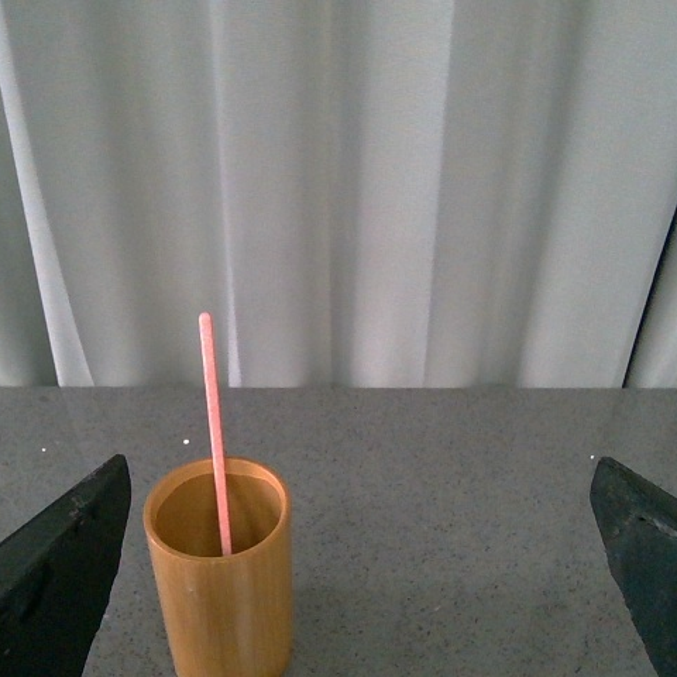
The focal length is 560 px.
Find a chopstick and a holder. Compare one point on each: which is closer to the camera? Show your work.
Chopstick: pixel (215, 425), depth ≈ 32.5 cm
Holder: pixel (220, 578), depth ≈ 28.1 cm
Compare the depths: 28.1 < 32.5
Closer: holder
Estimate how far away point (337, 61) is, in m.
0.48
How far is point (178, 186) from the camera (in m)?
0.56
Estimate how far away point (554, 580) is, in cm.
41.3
